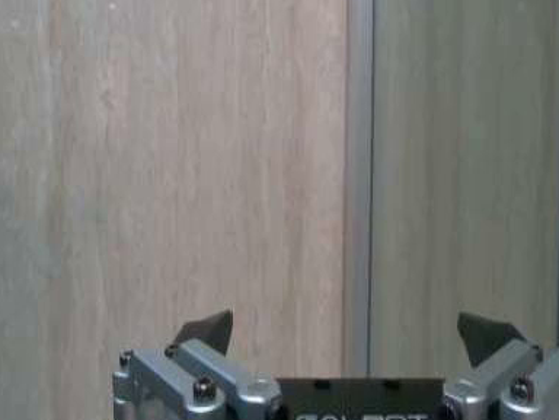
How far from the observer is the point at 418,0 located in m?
0.599

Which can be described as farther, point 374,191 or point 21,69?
point 374,191

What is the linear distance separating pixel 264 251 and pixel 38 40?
352mm

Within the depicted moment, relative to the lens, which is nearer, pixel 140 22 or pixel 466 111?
pixel 466 111

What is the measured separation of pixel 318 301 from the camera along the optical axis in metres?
0.726

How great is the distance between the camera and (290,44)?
681 millimetres

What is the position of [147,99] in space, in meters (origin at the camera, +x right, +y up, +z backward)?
(-0.171, 0.110, -0.636)

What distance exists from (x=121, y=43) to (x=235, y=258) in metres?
0.263

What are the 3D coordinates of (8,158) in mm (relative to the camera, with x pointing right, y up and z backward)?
(-324, 48, -600)

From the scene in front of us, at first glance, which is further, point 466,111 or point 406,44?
point 406,44

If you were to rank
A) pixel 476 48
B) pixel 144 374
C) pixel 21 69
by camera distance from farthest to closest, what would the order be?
pixel 21 69
pixel 476 48
pixel 144 374

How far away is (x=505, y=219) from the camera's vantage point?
0.450 m

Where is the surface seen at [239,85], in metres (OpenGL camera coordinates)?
(-0.054, 0.132, -0.667)

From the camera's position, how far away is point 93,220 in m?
0.632

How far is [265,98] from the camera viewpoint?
67.9 centimetres

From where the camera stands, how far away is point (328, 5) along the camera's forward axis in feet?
2.270

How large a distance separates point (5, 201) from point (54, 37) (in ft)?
0.529

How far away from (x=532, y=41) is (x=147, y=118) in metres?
0.465

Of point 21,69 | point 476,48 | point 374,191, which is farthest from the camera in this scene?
point 374,191

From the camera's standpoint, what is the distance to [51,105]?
0.607 meters

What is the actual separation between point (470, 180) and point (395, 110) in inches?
7.02

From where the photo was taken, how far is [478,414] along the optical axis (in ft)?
0.417

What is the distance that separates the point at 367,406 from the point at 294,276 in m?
0.579
